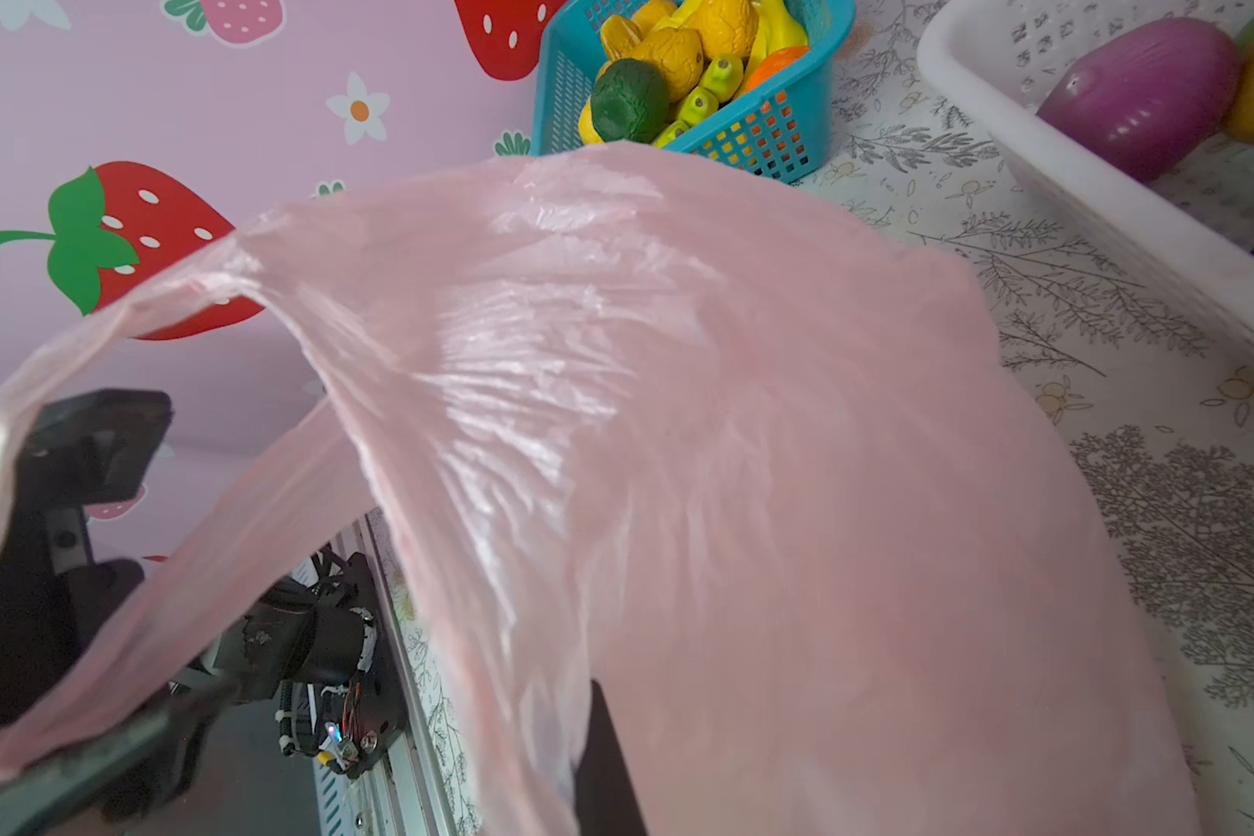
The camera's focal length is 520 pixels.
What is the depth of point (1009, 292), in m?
0.296
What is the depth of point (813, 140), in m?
0.387
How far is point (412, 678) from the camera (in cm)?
45.4
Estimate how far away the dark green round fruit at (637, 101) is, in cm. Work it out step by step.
True size ≈ 6.9 cm
Edges: (591, 101), (669, 101)
Size in the image = 669 - 591 = 78 px
Distance from the camera = focal length * true size / size in the image = 520 * 6.9 / 78 = 46.0 cm
